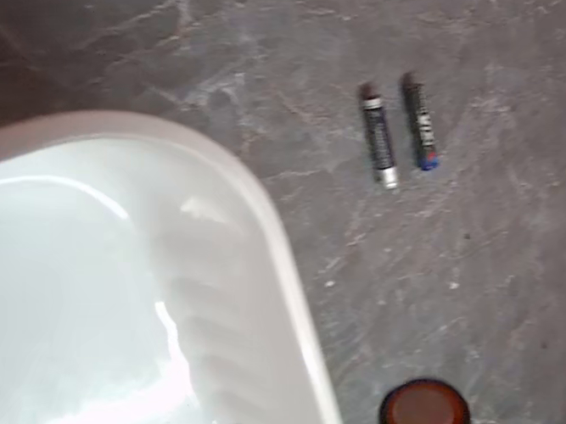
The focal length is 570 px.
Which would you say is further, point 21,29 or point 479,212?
point 479,212

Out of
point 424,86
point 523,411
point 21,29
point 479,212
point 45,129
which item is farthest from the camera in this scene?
point 523,411

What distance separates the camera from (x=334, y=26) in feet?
0.82

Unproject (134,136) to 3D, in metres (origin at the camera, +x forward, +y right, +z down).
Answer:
(0.140, -0.031, -0.016)

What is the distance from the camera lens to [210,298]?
201 mm

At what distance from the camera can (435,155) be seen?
0.30m

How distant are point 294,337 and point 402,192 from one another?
0.441 ft

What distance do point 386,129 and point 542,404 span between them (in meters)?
0.26

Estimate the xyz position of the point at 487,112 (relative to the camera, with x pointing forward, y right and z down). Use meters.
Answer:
(0.325, 0.124, -0.056)

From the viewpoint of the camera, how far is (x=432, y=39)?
0.944 feet

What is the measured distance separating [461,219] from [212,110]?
0.546ft

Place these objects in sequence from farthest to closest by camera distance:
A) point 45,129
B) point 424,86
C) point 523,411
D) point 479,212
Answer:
1. point 523,411
2. point 479,212
3. point 424,86
4. point 45,129

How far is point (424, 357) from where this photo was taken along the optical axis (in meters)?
0.32

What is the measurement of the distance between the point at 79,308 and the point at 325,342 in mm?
109

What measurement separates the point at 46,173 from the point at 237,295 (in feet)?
0.22

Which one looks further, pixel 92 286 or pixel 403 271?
pixel 403 271

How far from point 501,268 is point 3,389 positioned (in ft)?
0.88

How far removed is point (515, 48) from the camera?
33.4 cm

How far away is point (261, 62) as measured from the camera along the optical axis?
232 millimetres

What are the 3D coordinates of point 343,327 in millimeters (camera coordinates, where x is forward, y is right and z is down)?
(277, 31, 51)

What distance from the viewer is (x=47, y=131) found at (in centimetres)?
13.0

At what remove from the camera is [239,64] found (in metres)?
0.23

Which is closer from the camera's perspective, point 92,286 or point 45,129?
point 45,129
